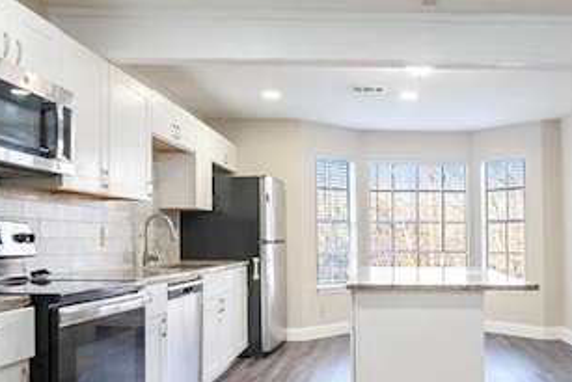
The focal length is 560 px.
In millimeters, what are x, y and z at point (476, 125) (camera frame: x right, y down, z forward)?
(2302, -797, 6524)

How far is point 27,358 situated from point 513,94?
172 inches

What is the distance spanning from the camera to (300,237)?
6.47 meters

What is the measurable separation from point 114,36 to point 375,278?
215 centimetres

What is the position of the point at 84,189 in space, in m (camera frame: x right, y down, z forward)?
(-1.03, 0.01, 3.27)

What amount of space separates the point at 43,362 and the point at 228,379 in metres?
2.66

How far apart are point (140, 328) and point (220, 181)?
8.84 ft

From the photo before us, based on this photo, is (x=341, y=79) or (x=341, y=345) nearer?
(x=341, y=79)

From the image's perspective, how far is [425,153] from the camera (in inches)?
275

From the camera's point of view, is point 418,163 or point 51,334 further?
point 418,163

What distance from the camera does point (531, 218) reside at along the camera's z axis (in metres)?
6.12

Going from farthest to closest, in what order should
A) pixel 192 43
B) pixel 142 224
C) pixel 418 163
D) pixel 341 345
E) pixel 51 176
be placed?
pixel 418 163
pixel 341 345
pixel 142 224
pixel 192 43
pixel 51 176

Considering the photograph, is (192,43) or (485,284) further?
(192,43)

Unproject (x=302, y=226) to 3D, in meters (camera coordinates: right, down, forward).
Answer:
(0.22, 0.42, 6.48)

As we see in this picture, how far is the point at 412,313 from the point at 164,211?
3121mm

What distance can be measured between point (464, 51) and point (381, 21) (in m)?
0.53

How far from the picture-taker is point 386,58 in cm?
341

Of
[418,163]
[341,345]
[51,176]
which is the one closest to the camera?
[51,176]

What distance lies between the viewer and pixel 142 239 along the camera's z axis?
4736 millimetres

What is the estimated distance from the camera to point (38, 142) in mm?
2827

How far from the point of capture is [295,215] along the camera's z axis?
648 cm

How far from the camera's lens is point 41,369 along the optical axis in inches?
88.6

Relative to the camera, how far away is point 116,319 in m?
2.73
